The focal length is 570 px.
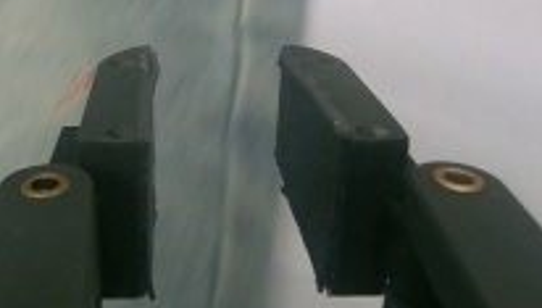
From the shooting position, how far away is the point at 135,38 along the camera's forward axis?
16.1cm

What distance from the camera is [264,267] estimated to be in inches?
5.60

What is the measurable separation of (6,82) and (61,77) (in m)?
0.017

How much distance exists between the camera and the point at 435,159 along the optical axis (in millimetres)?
159

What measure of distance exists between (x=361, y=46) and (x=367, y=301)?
77 millimetres

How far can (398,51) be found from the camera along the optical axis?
0.583 feet

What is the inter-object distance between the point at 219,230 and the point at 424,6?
0.327ft

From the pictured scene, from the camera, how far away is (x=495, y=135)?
162 millimetres

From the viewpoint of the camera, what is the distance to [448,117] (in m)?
0.166

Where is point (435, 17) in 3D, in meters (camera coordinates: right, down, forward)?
(0.050, -0.043, 0.184)

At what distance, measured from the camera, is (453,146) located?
0.161 metres

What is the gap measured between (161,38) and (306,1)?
0.177ft

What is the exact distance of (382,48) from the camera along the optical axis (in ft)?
0.585

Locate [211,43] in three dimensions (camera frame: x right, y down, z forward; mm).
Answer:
(-17, -32, 163)

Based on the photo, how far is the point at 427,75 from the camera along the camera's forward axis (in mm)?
173

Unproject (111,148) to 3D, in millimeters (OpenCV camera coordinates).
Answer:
(-21, -1, 74)

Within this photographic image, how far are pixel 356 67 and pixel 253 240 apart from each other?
0.064 m

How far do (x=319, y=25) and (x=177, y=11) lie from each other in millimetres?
46
